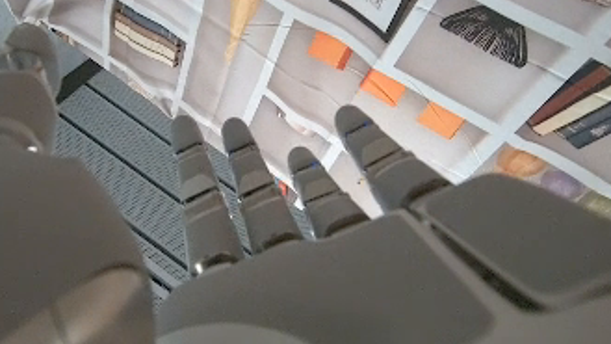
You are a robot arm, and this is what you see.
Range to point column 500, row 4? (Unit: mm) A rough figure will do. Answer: 561
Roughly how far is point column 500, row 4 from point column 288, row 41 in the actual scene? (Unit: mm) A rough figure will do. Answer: 283
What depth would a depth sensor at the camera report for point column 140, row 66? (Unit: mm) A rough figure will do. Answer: 818
